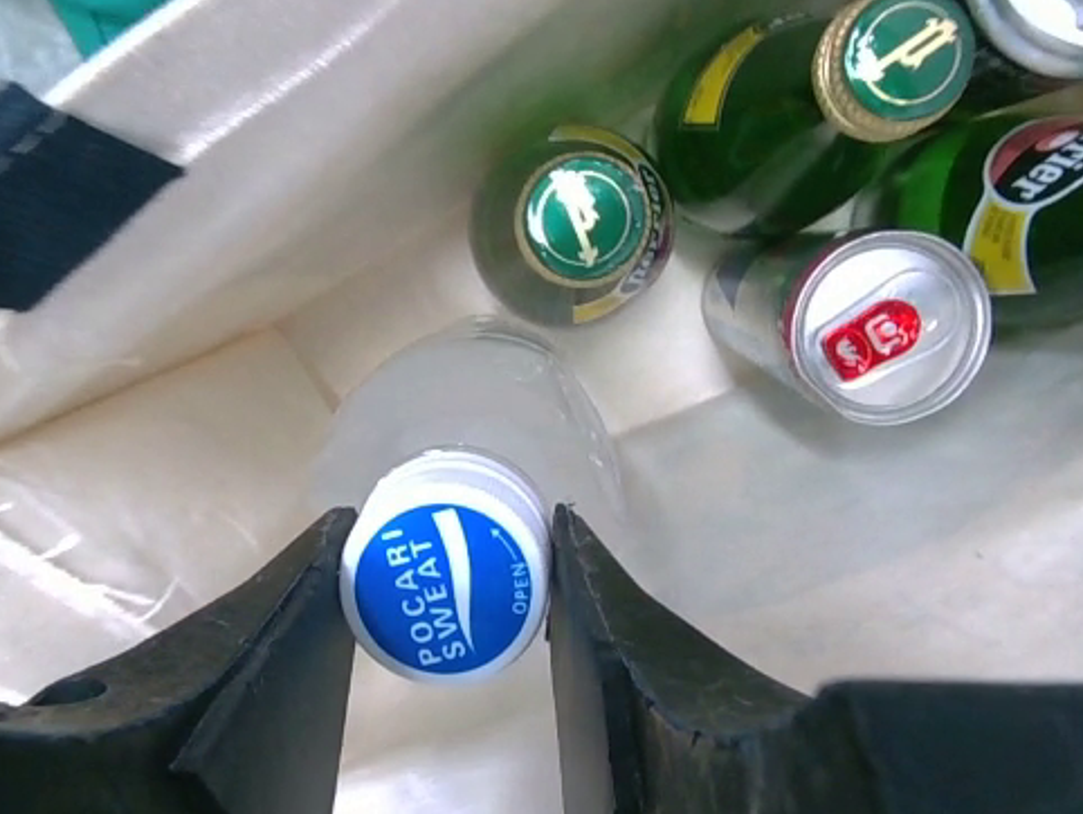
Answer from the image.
Is `depth(the blue cap at (x=446, y=556)) - depth(the dark bottle at (x=778, y=120))` negative or positive?

negative

Printing this photo line by line beginning at the top, would the dark bottle at (x=778, y=120) start printing later than the blue cap at (x=446, y=556)?

no

If this were one lens of a stereo pair, which would show the smaller disparity between left and right images: the blue cap at (x=446, y=556) or the dark bottle at (x=778, y=120)?

the dark bottle

If the photo is revealed on screen with a downward wipe, which of the dark bottle at (x=778, y=120) or the blue cap at (x=446, y=556) shows up first?

the dark bottle

If a divider were set up midway between the dark bottle at (x=778, y=120) and the blue cap at (x=446, y=556), which compartment would the blue cap at (x=446, y=556) end up in, from the camera's view: right or left?

left

If a robot asked for the item further right, in the camera's view, chose wrongly, which did it take, the dark bottle at (x=778, y=120) or the blue cap at (x=446, y=556)?

the blue cap

